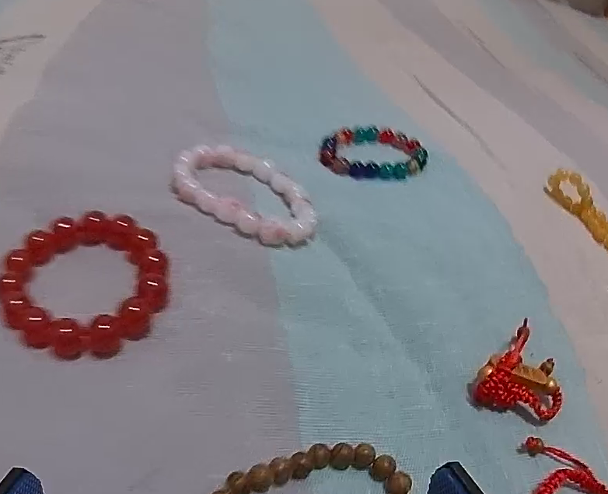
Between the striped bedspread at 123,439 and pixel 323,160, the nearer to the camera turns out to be the striped bedspread at 123,439.
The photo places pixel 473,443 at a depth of 16.4 cm.
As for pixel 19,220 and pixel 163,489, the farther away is pixel 19,220.
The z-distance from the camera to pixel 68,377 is 14.8 cm.
